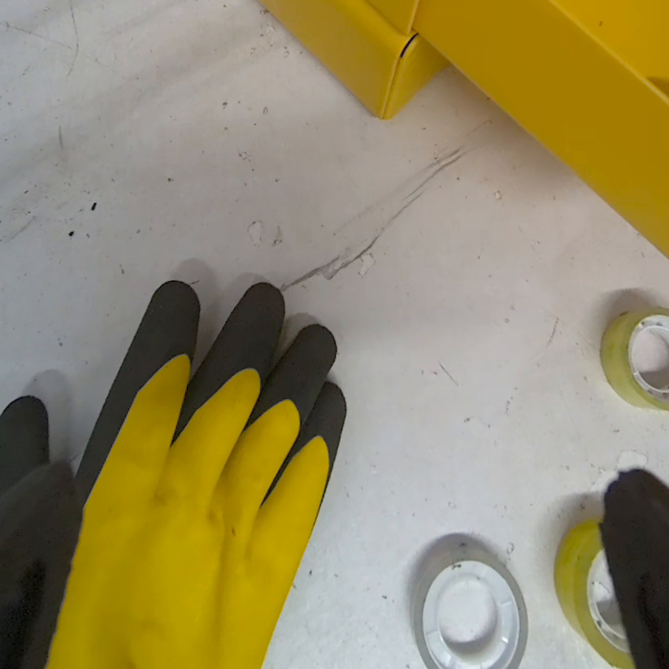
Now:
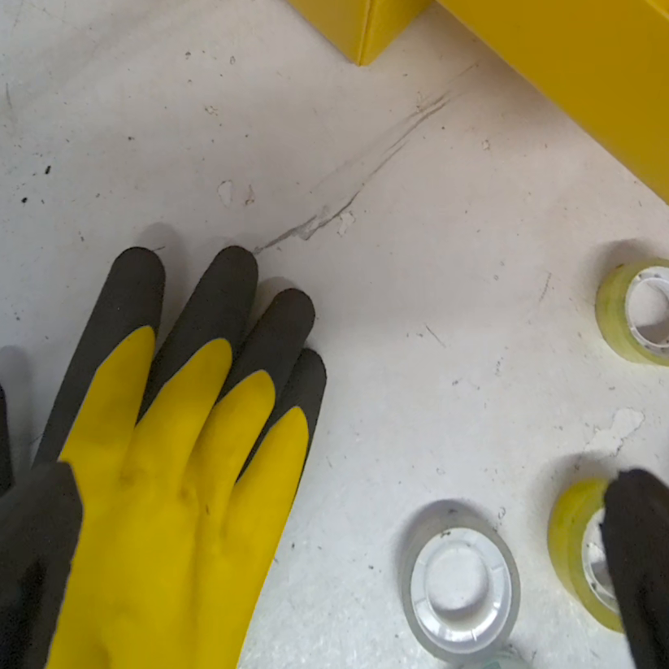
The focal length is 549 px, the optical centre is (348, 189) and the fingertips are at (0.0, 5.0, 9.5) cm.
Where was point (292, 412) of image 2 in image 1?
[314, 441]
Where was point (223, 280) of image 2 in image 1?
[253, 314]
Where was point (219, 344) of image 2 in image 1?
[249, 374]
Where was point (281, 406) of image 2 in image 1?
[304, 435]
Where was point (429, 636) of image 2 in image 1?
[440, 667]
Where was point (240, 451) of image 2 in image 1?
[265, 477]
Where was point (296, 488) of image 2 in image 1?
[316, 516]
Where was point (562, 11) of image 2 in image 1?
[567, 83]
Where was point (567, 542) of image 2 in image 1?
[573, 579]
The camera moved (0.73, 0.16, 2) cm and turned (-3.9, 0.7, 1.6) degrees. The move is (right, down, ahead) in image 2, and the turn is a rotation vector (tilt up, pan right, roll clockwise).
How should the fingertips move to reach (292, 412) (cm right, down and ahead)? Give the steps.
Same point in image 1: (314, 441)
Lens distortion: small
With the camera's turn undone = (314, 441) rotated by (3.9, -0.7, -1.6) degrees = (315, 398)
Parallax in x = 315 − 292 = 23 px
Pixels from centre = 315 − 348 = -33 px
Depth = (focal length × move right − pixels from centre × move ahead) ÷ parallax = (549 × 0.73 − (-33) × 2) ÷ 23 = (400.77 − (-66)) ÷ 23 = 466.77 ÷ 23 = 20.3 cm
Right of the camera ≈ -2.1 cm
Down from the camera ≈ 7.7 cm
Offset = (right, down, depth) − fingertips = (-2.1, 7.7, 20.3) − (0.0, 5.0, 9.5) = (-2.1, 2.7, 10.8) cm
Between the fingers? no
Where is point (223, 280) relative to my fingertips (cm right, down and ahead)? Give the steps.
Same point in image 1: (253, 314)
Lens distortion: small
With the camera's turn undone = (253, 314) rotated by (3.9, -0.7, -1.6) degrees = (250, 278)
Parallax in x = 250 − 223 = 27 px
Pixels from centre = 250 − 348 = -98 px
Depth = (focal length × move right − pixels from centre × move ahead) ÷ parallax = (549 × 0.73 − (-98) × 2) ÷ 27 = (400.77 − (-196)) ÷ 27 = 596.77 ÷ 27 = 22.1 cm
Right of the camera ≈ -5.0 cm
Down from the camera ≈ 3.4 cm
Offset = (right, down, depth) − fingertips = (-5.0, 3.4, 22.1) − (0.0, 5.0, 9.5) = (-5.0, -1.6, 12.6) cm
Between the fingers? no
